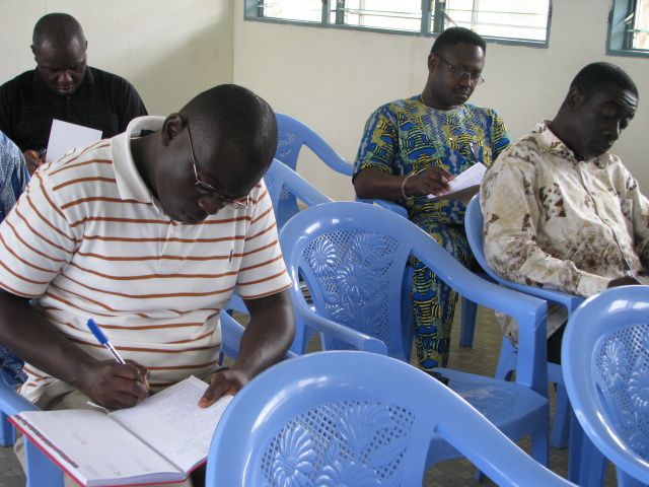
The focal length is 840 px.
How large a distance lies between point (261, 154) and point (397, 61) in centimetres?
383

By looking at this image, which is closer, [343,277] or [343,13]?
[343,277]

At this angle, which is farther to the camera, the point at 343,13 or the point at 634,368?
the point at 343,13

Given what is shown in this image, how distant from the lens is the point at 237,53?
632 cm

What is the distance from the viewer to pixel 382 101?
530 cm

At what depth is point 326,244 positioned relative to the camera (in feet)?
7.97

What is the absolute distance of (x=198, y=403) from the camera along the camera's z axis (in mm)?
1511

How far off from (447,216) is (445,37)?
2.43ft

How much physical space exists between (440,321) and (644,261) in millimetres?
694

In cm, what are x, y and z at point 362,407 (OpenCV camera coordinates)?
(6, 24, 125)

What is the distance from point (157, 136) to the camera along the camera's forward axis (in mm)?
1602

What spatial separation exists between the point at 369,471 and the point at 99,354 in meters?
0.65

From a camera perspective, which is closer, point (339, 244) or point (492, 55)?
point (339, 244)

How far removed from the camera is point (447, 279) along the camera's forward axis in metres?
2.41

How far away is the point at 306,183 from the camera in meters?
3.30

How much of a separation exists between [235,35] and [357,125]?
1439 millimetres

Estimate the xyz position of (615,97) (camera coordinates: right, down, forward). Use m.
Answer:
(0.87, -0.43, 2.49)

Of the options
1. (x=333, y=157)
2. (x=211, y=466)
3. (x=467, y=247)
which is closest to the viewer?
(x=211, y=466)

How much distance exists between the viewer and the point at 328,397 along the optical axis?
1.22m

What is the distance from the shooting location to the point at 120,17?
18.7ft

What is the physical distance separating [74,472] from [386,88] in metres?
4.30

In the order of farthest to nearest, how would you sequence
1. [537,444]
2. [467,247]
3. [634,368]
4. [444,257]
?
[467,247] > [444,257] > [537,444] > [634,368]

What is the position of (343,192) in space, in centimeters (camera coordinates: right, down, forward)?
(13, -35, 568)
